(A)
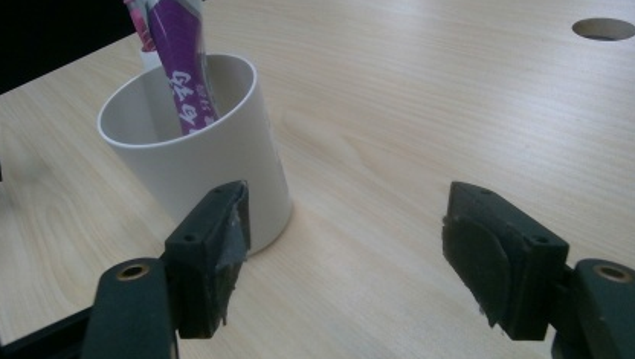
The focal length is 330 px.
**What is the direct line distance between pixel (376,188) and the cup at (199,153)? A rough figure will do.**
124 millimeters

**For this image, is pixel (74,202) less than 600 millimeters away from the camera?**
Yes

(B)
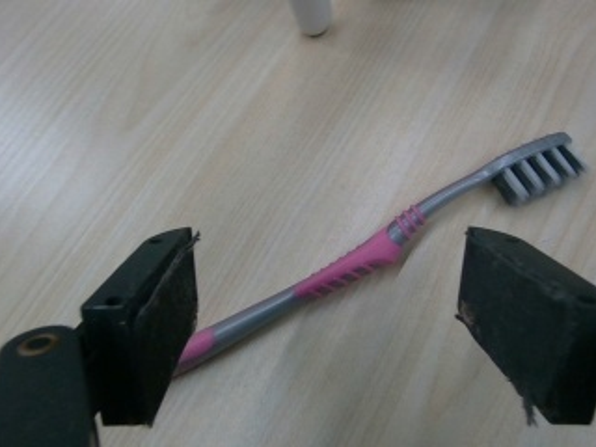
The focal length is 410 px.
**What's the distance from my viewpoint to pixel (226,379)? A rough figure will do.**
139 millimeters

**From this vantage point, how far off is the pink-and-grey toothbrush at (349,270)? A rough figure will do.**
133 millimeters

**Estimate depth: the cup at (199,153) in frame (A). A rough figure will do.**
139 millimeters

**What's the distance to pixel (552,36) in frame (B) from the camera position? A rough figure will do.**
161 millimeters

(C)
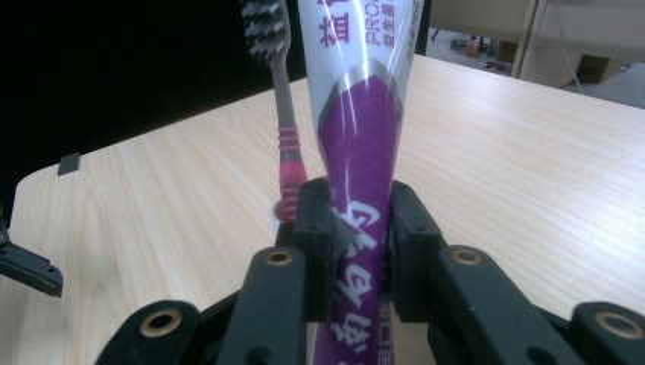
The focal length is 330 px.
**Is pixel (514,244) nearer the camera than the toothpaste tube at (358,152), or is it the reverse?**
The toothpaste tube at (358,152)

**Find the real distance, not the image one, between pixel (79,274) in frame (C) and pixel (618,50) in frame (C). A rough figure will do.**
1658 millimeters

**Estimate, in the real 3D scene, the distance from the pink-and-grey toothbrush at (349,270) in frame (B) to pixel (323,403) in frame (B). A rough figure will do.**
43 millimeters

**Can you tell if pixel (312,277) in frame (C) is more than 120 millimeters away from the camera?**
No

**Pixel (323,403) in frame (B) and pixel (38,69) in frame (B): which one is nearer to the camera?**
Pixel (323,403) in frame (B)

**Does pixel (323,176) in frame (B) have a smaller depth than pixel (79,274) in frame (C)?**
Yes

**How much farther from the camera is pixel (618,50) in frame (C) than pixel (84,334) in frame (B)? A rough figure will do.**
1121 millimeters

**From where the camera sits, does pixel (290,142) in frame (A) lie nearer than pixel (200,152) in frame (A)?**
No

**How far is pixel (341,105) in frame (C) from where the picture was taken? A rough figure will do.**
80 millimeters

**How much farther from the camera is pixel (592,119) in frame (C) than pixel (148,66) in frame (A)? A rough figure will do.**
158 millimeters

